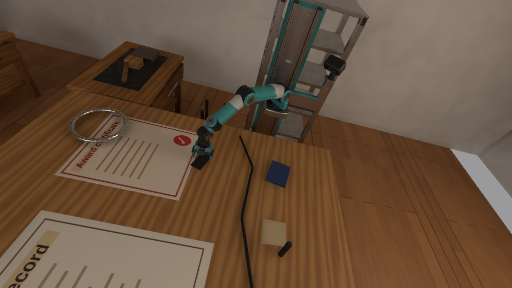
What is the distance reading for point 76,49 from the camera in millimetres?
3188

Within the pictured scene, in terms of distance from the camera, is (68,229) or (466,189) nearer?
(68,229)

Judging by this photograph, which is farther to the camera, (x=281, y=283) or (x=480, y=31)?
(x=480, y=31)

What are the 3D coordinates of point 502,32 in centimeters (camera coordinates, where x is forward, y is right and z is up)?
(255.2, 273.5, 123.7)

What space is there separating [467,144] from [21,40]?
6.742 meters

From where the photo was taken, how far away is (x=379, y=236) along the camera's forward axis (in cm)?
228.0

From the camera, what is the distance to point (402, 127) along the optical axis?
11.682ft

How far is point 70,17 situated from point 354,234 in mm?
4167

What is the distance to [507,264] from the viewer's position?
2401 millimetres

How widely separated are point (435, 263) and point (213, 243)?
2.332 meters

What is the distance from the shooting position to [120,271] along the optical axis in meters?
0.933

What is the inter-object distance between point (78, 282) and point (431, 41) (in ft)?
12.129

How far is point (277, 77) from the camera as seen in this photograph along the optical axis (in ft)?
5.394

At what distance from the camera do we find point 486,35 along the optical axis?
101.87 inches

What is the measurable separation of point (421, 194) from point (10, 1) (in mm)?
5596

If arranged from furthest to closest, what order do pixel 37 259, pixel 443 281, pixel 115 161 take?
pixel 443 281, pixel 115 161, pixel 37 259

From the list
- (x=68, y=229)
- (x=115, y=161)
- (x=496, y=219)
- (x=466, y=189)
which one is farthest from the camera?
(x=466, y=189)

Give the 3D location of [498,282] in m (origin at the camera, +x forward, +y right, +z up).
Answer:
(2.228, 2.348, -1.341)

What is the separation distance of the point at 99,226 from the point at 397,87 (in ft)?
11.597

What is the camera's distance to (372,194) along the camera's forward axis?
2651 millimetres

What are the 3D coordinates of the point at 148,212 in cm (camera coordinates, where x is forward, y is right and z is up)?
(112.6, -52.6, -33.5)

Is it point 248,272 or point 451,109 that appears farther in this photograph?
point 451,109

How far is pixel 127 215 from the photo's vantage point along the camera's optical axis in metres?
1.093
